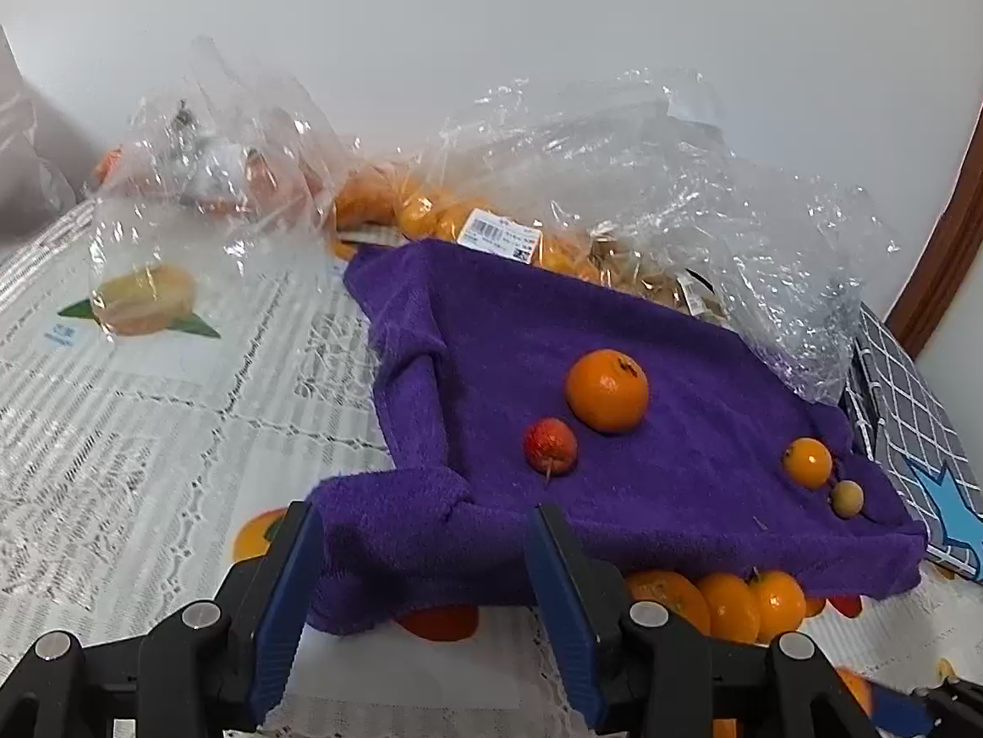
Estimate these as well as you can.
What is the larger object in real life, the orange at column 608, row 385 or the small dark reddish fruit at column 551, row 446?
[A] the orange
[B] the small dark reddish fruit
[A]
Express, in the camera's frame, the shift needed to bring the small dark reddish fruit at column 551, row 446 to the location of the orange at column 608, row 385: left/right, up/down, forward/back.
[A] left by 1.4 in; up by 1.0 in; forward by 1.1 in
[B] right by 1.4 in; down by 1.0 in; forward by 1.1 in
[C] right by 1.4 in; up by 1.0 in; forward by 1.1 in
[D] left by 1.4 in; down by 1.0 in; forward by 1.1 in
[C]
